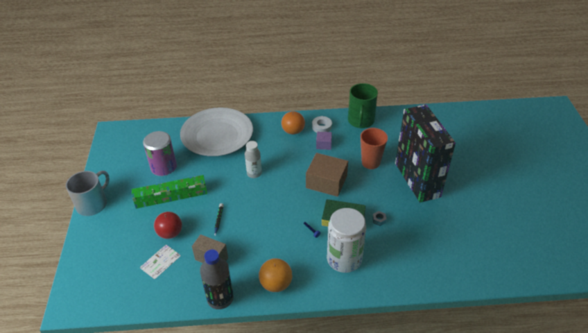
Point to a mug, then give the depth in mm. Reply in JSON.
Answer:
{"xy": [91, 198], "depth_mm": 1407}

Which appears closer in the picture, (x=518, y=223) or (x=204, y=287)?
(x=204, y=287)

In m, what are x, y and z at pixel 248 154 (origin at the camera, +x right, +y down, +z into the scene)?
(-0.123, -0.033, 1.477)

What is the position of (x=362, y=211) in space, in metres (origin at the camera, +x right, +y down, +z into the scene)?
(0.177, 0.115, 1.404)

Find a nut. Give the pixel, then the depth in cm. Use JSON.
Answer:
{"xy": [378, 221], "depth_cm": 139.7}

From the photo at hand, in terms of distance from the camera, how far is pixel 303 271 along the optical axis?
1314 mm

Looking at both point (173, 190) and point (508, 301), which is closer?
point (508, 301)

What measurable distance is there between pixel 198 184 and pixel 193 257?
0.676 ft

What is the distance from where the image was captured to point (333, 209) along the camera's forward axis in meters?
1.409

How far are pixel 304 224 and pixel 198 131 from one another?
48.4cm

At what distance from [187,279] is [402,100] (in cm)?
173.5

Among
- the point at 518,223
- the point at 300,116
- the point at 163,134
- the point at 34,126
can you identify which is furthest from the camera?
the point at 34,126

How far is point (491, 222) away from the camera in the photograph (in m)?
1.411

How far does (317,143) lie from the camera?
159.4 cm

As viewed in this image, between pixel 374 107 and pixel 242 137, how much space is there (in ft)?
1.332

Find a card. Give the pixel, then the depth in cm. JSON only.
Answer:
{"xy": [160, 261], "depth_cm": 133.9}

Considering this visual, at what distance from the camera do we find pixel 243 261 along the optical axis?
1336 millimetres

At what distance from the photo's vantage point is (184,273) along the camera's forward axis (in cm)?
131.5

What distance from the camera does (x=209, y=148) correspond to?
63.62 inches

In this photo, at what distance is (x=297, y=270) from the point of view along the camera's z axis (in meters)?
1.317
